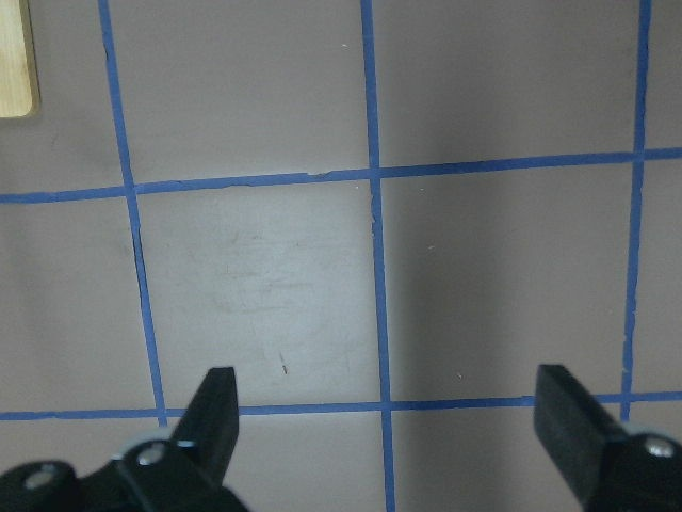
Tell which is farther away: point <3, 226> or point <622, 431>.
It's point <3, 226>.

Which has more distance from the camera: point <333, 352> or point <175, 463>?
That would be point <333, 352>.

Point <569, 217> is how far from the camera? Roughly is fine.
Its depth is about 471 mm.

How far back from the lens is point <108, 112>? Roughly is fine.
Depth: 476 mm.

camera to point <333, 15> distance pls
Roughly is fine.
Estimated at 448 mm.

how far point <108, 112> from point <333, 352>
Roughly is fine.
My estimate is 320 mm.

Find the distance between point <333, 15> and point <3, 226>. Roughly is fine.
approx 389 mm

